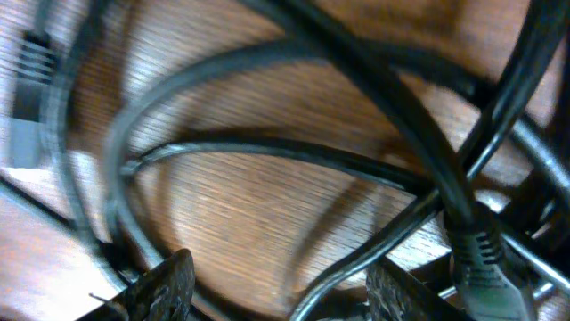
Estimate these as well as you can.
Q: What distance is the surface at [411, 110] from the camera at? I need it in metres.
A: The surface at [411, 110] sits about 0.060 m away.
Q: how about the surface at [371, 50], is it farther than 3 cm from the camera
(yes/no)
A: Yes
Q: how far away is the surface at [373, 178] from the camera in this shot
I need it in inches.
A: The surface at [373, 178] sits about 3.1 in away.
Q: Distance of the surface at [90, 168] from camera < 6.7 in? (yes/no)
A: Yes
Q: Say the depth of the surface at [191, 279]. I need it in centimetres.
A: Depth: 9.5 cm.
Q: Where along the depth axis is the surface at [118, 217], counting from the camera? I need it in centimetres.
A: That's 12.1 cm.
